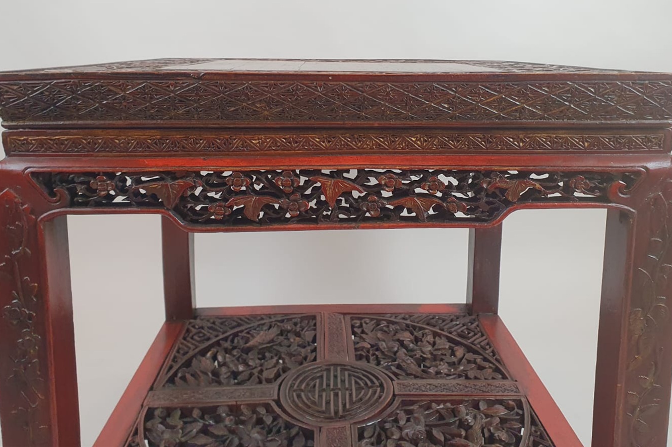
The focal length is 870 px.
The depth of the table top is 578 millimeters.
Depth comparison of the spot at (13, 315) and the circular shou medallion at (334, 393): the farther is the circular shou medallion at (334, 393).
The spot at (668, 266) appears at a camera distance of 603 millimeters.
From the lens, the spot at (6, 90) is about 567 millimeters away.
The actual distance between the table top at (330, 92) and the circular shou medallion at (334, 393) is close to 318 millimeters.
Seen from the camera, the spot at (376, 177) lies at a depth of 610 millimeters.
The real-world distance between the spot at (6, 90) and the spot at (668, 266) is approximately 462 millimeters.
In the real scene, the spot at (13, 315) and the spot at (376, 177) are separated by 264 millimeters, point to point.
